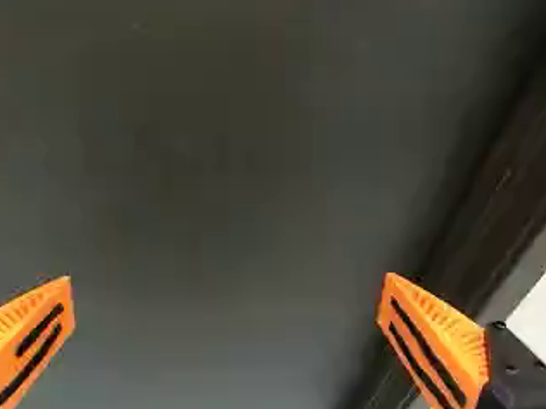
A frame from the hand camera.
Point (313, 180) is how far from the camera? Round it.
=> Approximately 44 cm
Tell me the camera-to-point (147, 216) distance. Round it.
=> Approximately 44 cm
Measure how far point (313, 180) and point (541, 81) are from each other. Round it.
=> Approximately 21 cm
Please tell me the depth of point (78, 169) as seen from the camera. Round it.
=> Approximately 38 cm
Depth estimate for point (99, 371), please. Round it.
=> Approximately 65 cm
